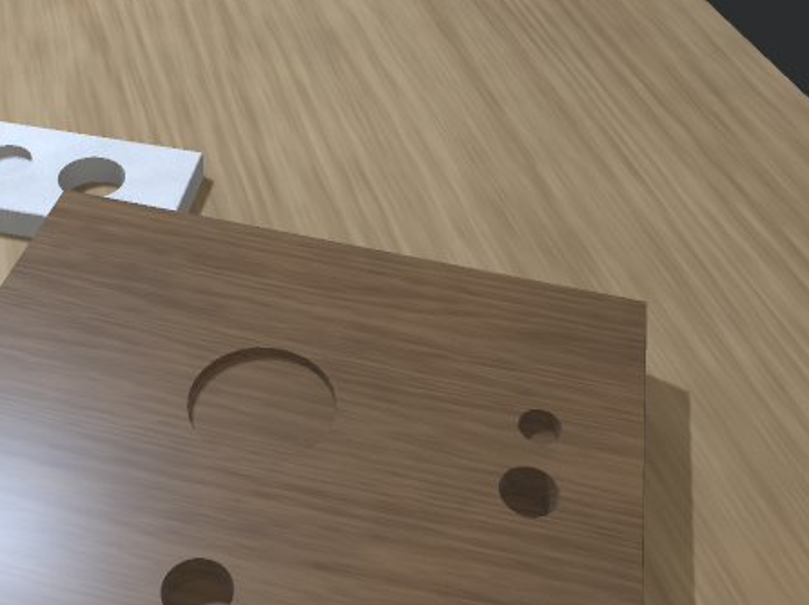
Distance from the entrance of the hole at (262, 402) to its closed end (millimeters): 4
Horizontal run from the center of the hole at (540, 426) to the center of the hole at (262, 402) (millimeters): 85
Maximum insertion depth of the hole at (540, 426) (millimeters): 7
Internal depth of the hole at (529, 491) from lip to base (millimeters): 15
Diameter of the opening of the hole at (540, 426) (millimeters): 14
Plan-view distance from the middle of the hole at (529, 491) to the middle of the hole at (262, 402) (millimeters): 84
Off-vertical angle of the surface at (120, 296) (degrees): 90
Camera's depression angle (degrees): 45
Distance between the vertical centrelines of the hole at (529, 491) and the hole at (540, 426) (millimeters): 25
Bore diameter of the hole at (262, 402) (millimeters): 46
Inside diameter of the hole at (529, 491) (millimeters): 18
